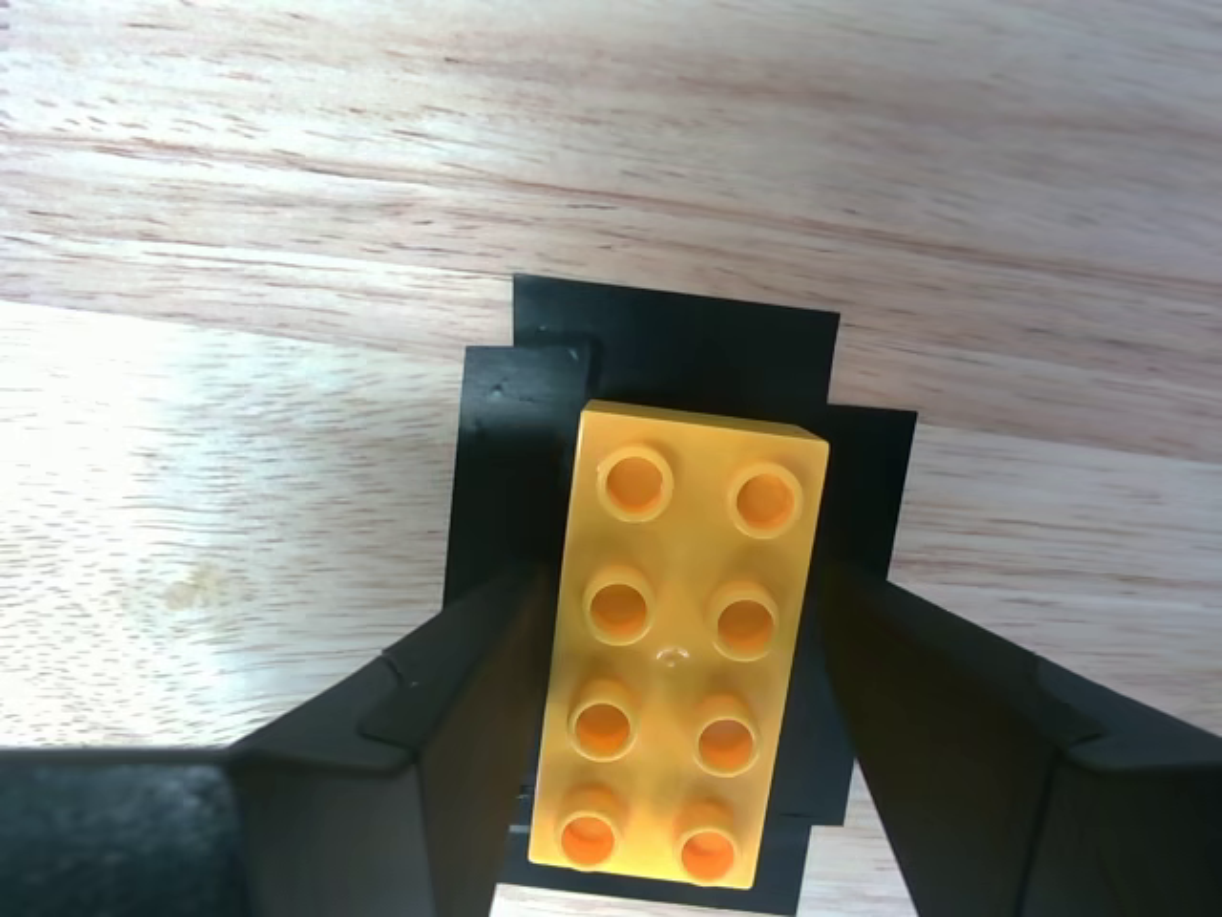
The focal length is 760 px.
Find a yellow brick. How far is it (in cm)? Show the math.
Location: (690, 543)
Edge pixels: (555, 630), (790, 660)
Span in pixels = √((790 − 555)² + (660 − 630)²) = 237 px
Actual span ≈ 3.3 cm
Distance = focal length × actual span ÷ span in pixels = 760 × 3.3 ÷ 237 = 10.6 cm
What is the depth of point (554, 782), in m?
0.106
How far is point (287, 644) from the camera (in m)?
0.126
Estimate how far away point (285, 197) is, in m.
0.115
